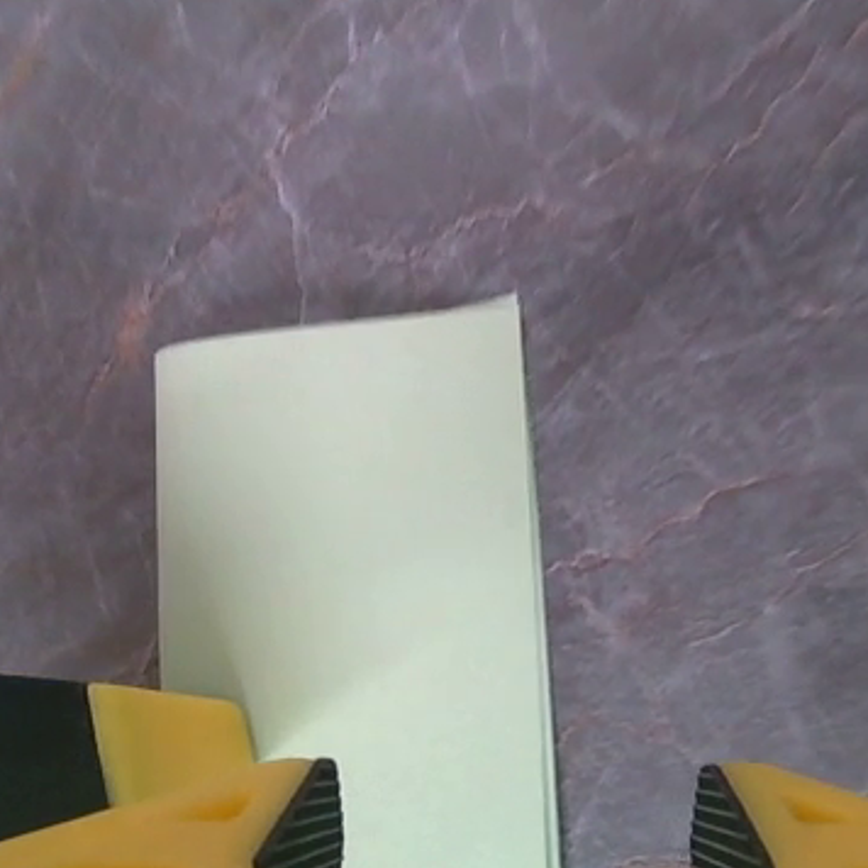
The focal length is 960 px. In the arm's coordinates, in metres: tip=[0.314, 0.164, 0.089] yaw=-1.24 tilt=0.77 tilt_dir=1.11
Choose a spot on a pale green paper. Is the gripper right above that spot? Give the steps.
Pale green paper: pixel (349, 566)
Spot straight below the gripper: (772, 684)
Error right in the image ≈ -0.089 m
Error up in the image ≈ 0.017 m
Image right, in the arm's axes = (cos(yaw), sin(yaw)) = (cos(-1.24), sin(-1.24)) = (0.325, -0.946)
Image up, in the arm's axes = (-sin(yaw), cos(yaw)) = (0.946, 0.325)
Move = error right × image right + error up × image up = -0.089 × (0.325, -0.946) + 0.017 × (0.946, 0.325) = (-0.013, 0.090) m
Target = tip + move = (0.314, 0.164) + (-0.013, 0.090) = (0.301, 0.254) m
Distance to move = √((-0.013)² + 0.090²) = 0.091 m
Lined up (within 0.02 m)? 0.091 ≥ 0.02, so no
